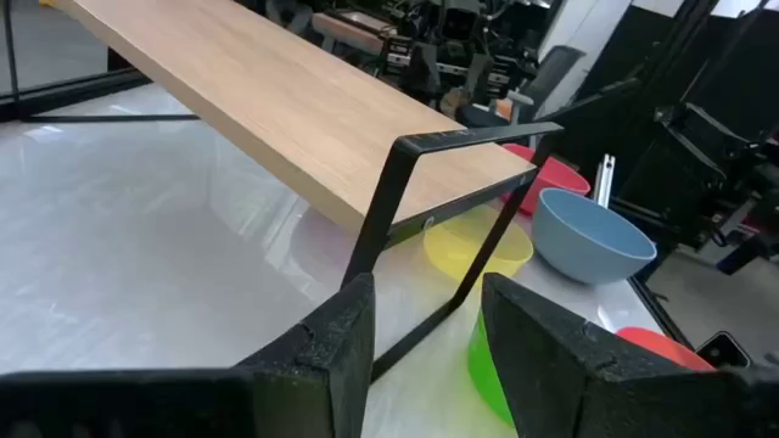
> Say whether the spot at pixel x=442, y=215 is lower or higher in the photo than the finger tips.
higher
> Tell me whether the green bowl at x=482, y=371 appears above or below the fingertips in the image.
below
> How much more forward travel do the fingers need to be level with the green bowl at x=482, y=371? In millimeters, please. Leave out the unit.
140
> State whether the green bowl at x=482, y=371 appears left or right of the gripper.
right
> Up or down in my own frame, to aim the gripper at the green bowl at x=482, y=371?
down
